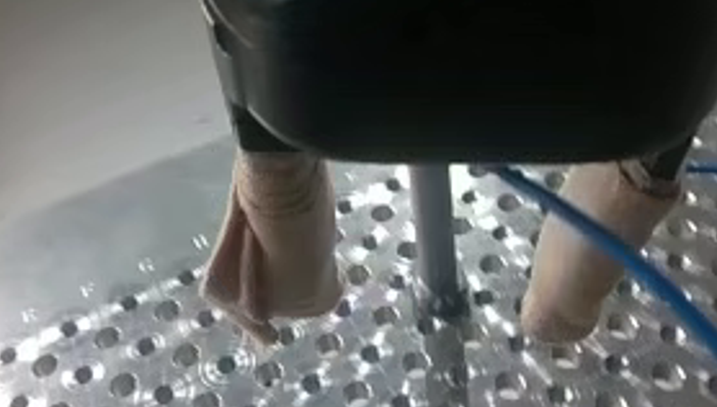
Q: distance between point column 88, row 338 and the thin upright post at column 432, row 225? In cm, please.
They're about 11.9 centimeters apart.
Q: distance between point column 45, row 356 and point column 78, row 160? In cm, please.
They're about 117.8 centimeters apart.
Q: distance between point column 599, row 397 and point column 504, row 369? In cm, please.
They're about 2.8 centimeters apart.
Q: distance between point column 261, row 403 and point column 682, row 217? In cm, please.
They're about 14.9 centimeters apart.
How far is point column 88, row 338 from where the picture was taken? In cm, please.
25.6 centimeters.
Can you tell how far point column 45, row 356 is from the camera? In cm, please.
I'd estimate 25.4 centimeters.
